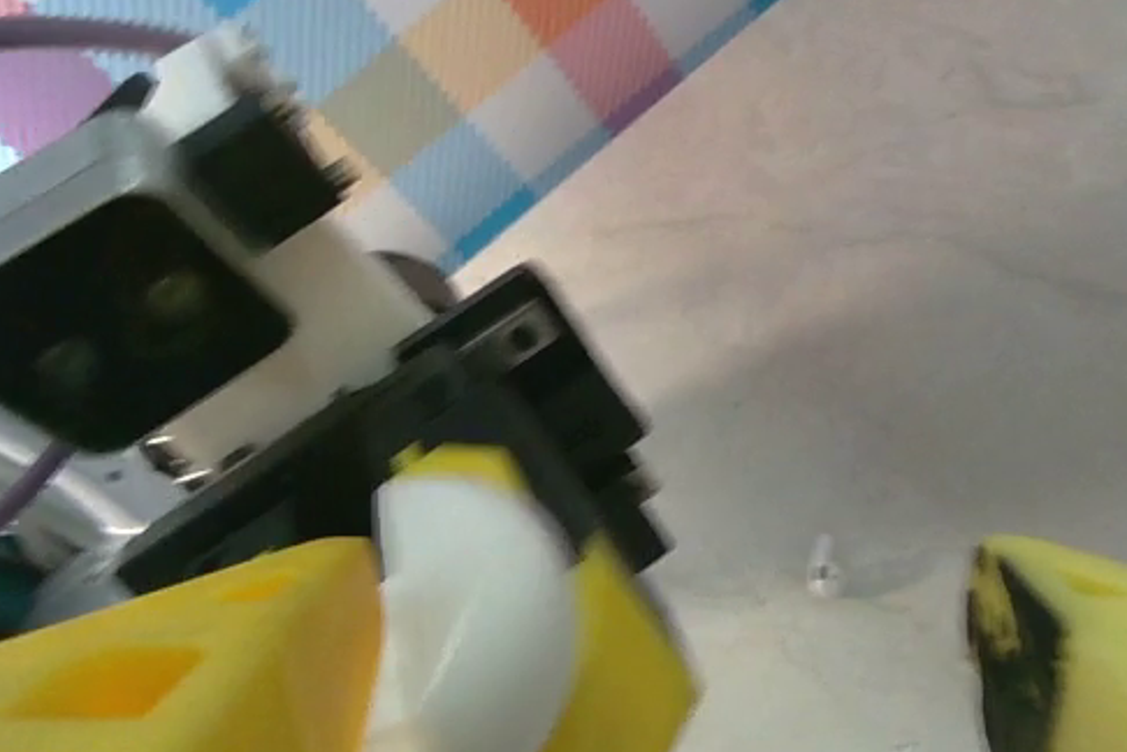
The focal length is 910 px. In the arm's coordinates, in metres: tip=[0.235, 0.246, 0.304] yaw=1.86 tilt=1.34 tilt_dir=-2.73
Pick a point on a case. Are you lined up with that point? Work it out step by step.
Case: pixel (474, 634)
Spot straight below the gripper: below the image
Offset right in the image ≈ -0.026 m
Offset up in the image ≈ 0.001 m
Image right, in the arm's axes = (cos(yaw), sin(yaw)) = (cos(1.86), sin(1.86)) = (-0.285, 0.958)
Image up, in the arm's axes = (-sin(yaw), cos(yaw)) = (-0.958, -0.285)
Move = offset right · image right + offset up · image up = -0.026 · (-0.285, 0.958) + 0.001 · (-0.958, -0.285) = (0.006, -0.025) m
New position = tip + move = (0.235, 0.246) + (0.006, -0.025) = (0.241, 0.221) m
Distance to move = √(0.006² + (-0.025)²) = 0.026 m
Lined up (within 0.02 m)? 0.026 ≥ 0.02, so no
